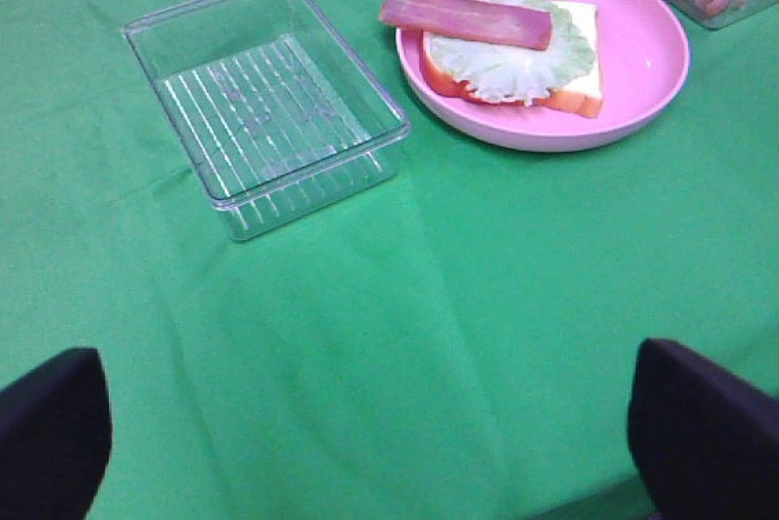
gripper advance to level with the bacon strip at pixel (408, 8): 43 cm
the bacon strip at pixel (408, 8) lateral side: right
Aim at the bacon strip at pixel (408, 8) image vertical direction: up
